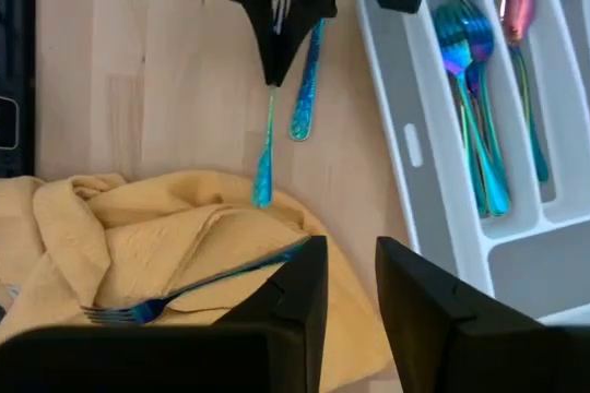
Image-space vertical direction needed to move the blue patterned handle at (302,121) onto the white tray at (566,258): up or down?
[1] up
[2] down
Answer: 2
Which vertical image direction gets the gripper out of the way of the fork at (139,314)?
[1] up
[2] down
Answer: 1
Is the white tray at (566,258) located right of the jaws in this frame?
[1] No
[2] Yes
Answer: 2
